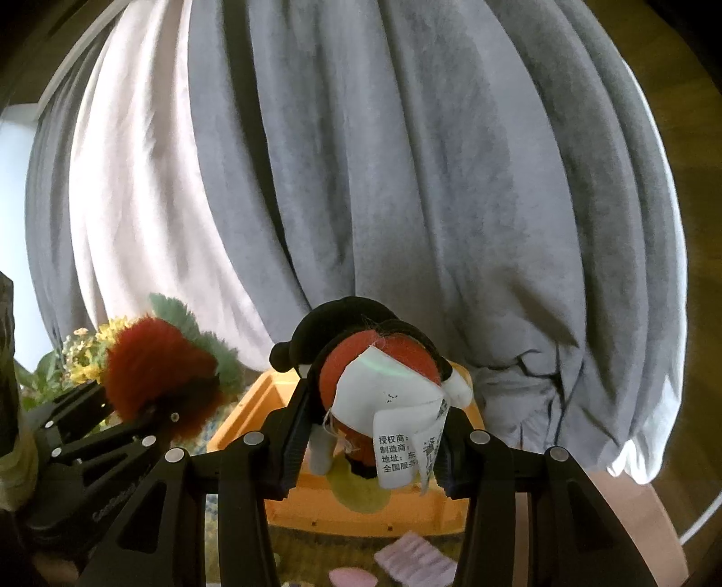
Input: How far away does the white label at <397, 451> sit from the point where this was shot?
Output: 74 millimeters
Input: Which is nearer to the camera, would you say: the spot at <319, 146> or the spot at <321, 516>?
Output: the spot at <321, 516>
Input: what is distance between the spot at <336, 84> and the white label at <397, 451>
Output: 406 millimeters
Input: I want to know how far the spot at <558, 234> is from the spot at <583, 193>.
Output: 57 millimeters
